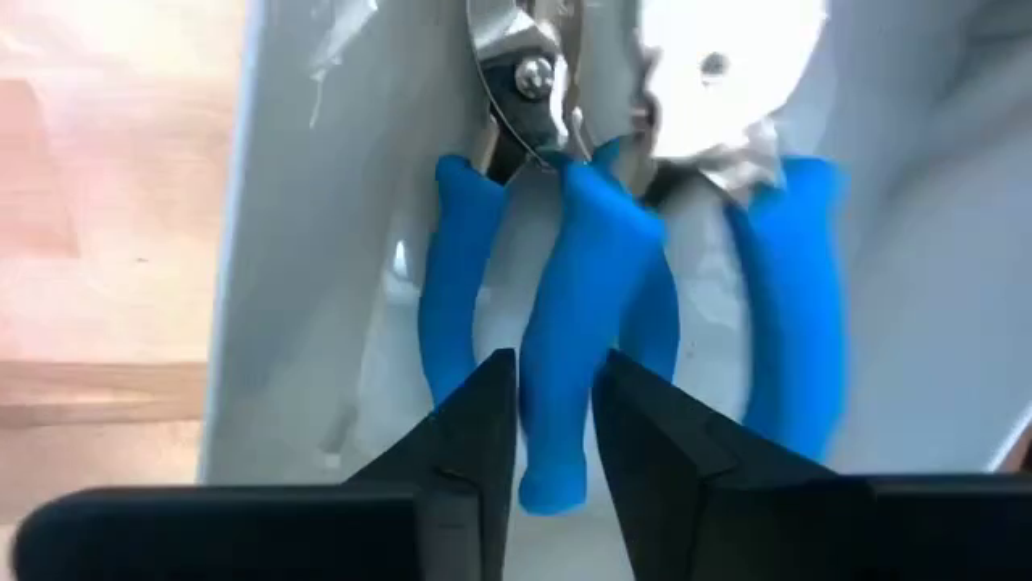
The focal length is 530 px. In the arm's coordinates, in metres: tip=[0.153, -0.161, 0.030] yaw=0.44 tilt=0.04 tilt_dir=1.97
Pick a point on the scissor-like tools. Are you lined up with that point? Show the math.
Scissor-like tools: at (621, 283)
Spot straight below the gripper: (563, 376)
Offset right in the picture ~ 0.009 m
Offset up in the picture ~ 0.023 m
Picture right, in the arm's axes = (cos(yaw), sin(yaw)) = (cos(0.44), sin(0.44)) = (0.905, 0.426)
Picture up, in the arm's axes = (-sin(yaw), cos(yaw)) = (-0.426, 0.905)
Move = offset right * picture right + offset up * picture up = 0.009 * (0.905, 0.426) + 0.023 * (-0.426, 0.905) = (-0.002, 0.025) m
New position = tip + move = (0.153, -0.161) + (-0.002, 0.025) = (0.151, -0.136) m
Distance to move = sqrt((-0.002)**2 + 0.025**2) = 0.025 m
Lined up (within 0.02 m)? 0.025 >= 0.02, so no
